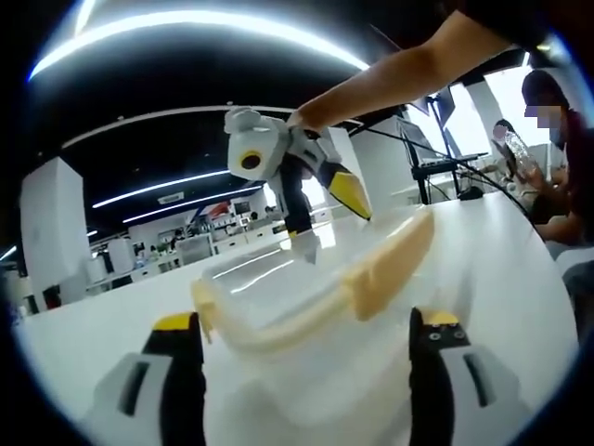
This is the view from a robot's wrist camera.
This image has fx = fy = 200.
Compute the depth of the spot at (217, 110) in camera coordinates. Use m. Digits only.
2.45
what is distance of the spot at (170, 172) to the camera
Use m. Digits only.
3.50
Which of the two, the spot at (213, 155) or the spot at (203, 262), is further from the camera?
spot at (213, 155)
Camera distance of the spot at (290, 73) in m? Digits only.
2.20
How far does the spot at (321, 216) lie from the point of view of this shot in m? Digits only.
3.06
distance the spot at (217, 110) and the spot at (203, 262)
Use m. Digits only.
2.65
